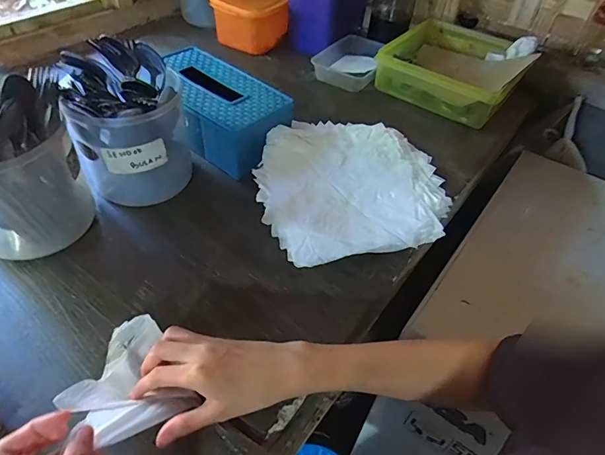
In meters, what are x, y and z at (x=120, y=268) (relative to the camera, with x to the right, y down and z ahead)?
(-0.212, 0.048, 0.481)

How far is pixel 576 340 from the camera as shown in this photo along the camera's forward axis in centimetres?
57.6

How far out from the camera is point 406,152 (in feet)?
1.96

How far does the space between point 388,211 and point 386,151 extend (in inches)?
5.09

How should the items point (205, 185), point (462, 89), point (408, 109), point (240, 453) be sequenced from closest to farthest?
point (240, 453) → point (205, 185) → point (462, 89) → point (408, 109)

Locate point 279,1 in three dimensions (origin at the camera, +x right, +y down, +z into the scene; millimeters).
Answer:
(-48, -474, 866)

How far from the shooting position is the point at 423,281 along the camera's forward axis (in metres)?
0.87

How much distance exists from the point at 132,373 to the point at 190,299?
4.01 inches

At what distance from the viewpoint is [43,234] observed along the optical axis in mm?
469

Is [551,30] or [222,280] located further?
[551,30]

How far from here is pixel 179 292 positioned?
18.46 inches

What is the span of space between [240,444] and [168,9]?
3.170 feet

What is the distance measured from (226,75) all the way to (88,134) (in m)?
0.24

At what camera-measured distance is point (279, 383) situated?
0.35 m

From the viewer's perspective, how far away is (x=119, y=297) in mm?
454

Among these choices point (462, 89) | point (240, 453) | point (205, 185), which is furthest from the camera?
point (462, 89)

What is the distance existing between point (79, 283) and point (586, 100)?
0.91 meters

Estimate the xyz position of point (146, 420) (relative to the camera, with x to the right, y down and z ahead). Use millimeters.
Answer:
(-128, 158, 337)

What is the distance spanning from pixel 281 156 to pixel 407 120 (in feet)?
0.95

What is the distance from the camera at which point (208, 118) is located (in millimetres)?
560

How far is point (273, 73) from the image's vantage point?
84.1 cm

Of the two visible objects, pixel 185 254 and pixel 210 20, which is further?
pixel 210 20

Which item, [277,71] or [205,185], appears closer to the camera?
[205,185]
